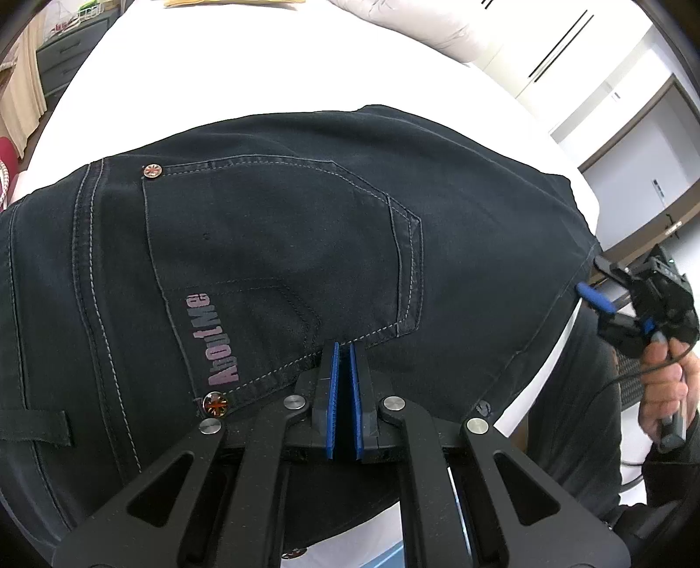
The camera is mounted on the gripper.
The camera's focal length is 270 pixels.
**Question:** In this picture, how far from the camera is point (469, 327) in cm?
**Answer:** 16.2

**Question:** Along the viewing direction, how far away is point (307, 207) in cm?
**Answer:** 14.8

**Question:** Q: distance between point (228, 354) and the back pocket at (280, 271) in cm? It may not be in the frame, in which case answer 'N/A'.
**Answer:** 4.9

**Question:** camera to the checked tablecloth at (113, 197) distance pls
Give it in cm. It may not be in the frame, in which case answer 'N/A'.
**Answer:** N/A

